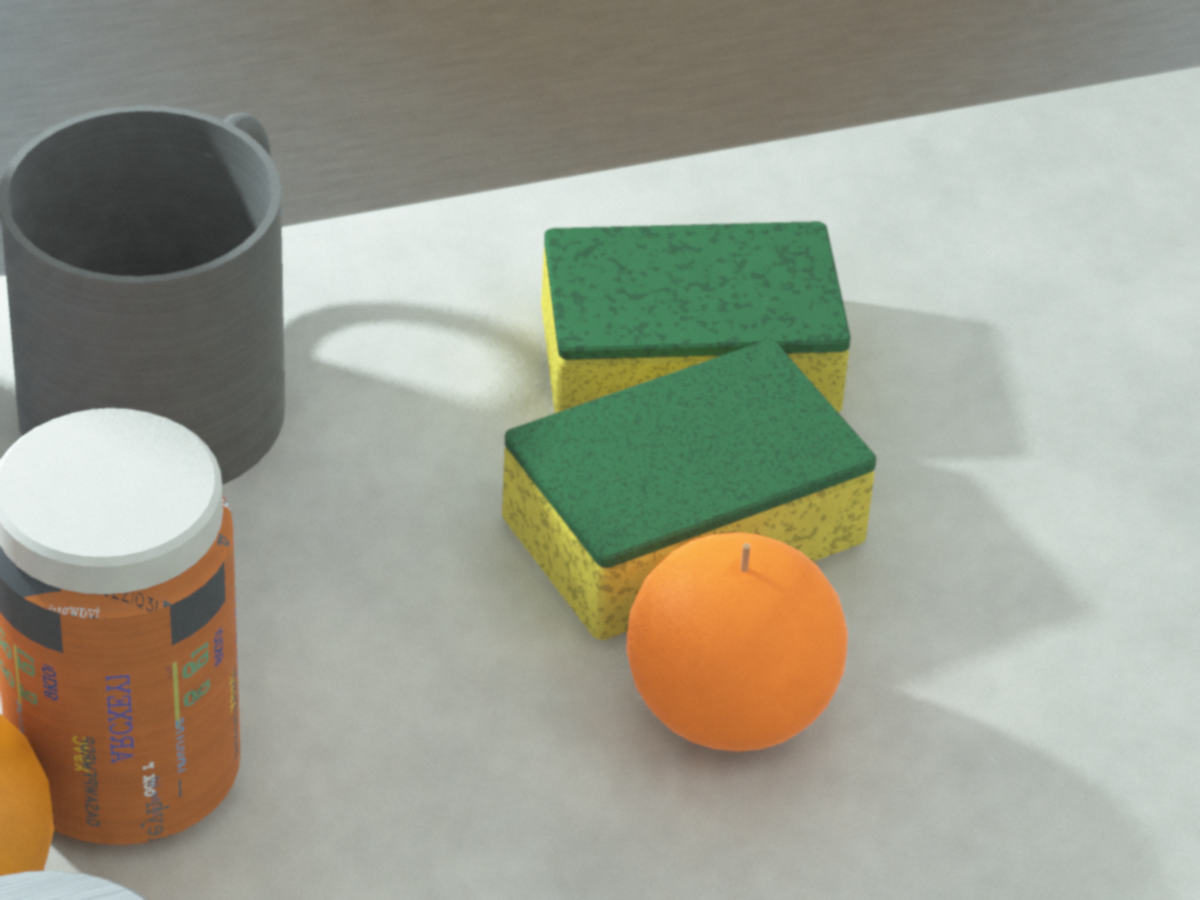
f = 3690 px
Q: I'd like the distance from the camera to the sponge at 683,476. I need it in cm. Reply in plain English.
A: About 120 cm from the camera.
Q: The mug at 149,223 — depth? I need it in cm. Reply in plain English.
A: The depth is 127 cm.
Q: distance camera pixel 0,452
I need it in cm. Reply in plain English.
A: I'd estimate 125 cm.
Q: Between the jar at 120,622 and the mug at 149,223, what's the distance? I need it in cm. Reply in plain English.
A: Somewhere around 25 cm.
